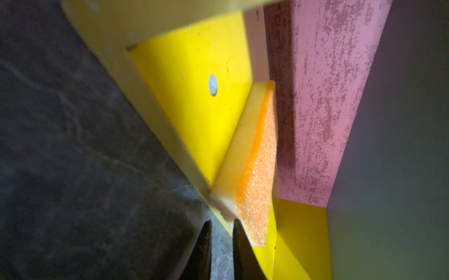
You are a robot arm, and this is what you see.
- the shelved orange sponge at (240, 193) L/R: Right.
